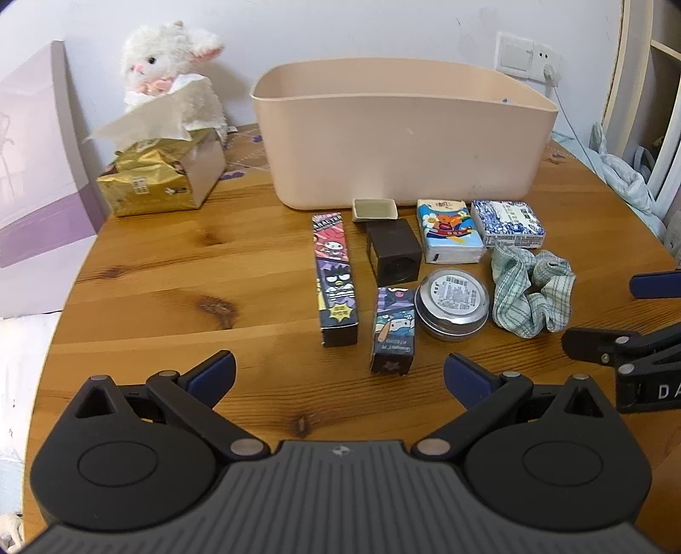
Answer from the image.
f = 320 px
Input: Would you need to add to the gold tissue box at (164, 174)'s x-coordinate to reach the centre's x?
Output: yes
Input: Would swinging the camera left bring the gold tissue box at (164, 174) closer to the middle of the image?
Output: yes
